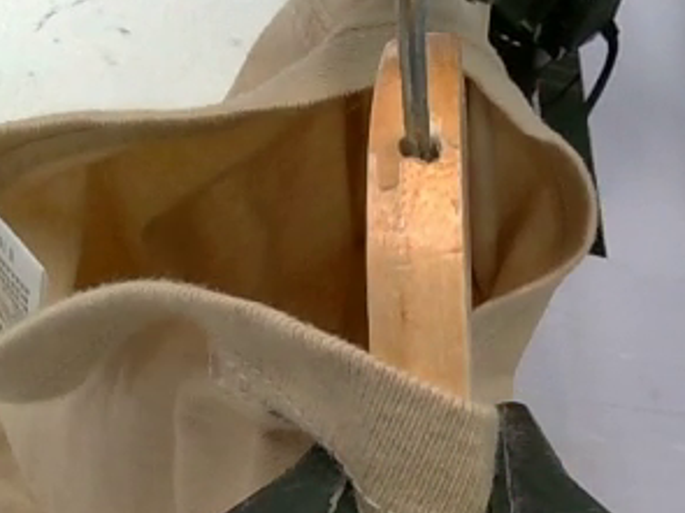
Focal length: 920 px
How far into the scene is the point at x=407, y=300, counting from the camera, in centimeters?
From the viewpoint of this photo, the point at x=407, y=300 is 10.8 centimeters away.
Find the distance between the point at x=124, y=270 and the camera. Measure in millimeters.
The distance between the lens and the point at x=124, y=270 is 206 millimeters.
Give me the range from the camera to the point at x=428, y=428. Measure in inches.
The range from the camera to the point at x=428, y=428 is 3.8 inches.
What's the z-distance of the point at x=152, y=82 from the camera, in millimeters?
Looking through the camera, the point at x=152, y=82 is about 484 millimeters away.
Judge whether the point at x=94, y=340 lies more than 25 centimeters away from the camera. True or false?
False
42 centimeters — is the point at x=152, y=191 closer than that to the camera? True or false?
True
